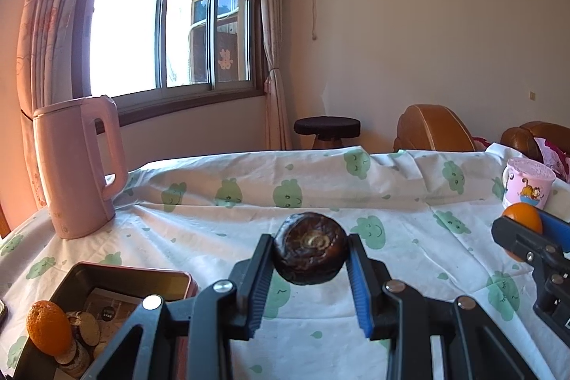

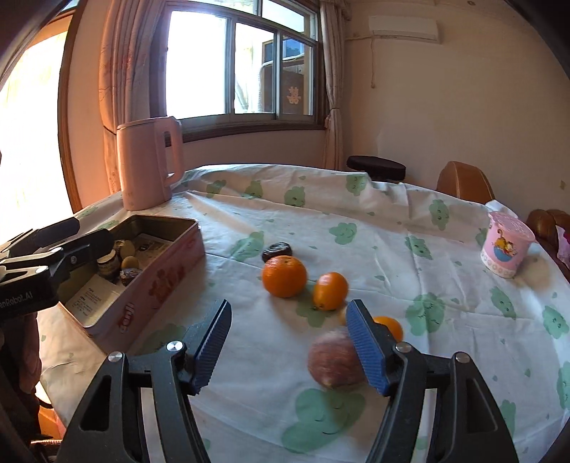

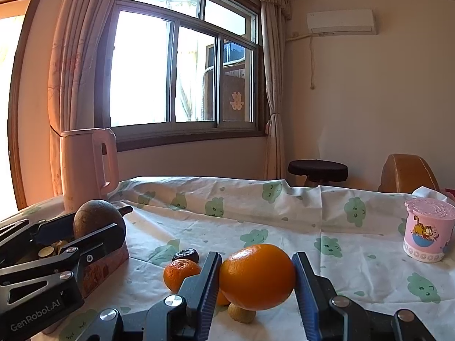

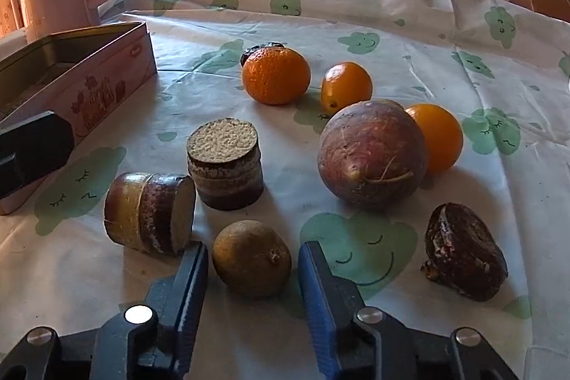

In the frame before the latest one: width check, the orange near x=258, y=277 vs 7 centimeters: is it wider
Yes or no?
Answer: no
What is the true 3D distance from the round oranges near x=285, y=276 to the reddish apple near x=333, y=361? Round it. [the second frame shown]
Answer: 10 centimeters
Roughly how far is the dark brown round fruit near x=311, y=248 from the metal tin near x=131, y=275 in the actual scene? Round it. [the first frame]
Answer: 18 centimeters
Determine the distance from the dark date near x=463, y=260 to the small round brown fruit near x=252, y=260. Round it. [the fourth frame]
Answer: 7 centimeters
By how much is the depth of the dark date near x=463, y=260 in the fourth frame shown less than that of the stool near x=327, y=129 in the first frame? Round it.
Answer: 191 centimeters
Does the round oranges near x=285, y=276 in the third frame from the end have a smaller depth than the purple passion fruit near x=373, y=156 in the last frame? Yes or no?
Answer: no
